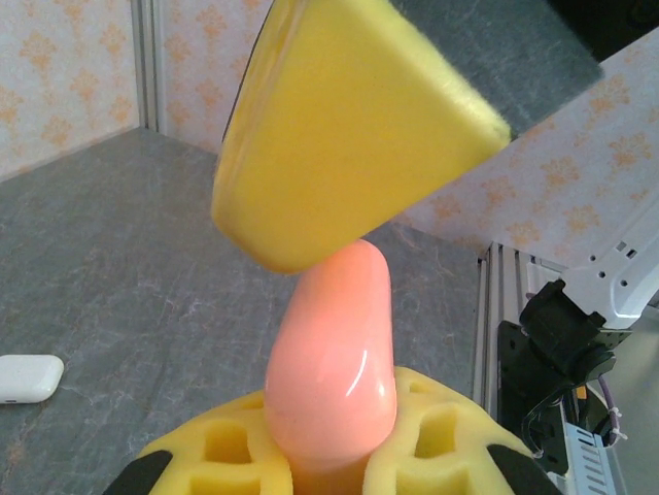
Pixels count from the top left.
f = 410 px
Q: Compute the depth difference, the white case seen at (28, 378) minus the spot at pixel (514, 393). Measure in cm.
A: -11.1
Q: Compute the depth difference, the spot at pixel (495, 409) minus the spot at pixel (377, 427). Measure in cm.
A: 39.1
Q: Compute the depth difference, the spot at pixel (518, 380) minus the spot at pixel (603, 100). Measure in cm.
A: -11.1
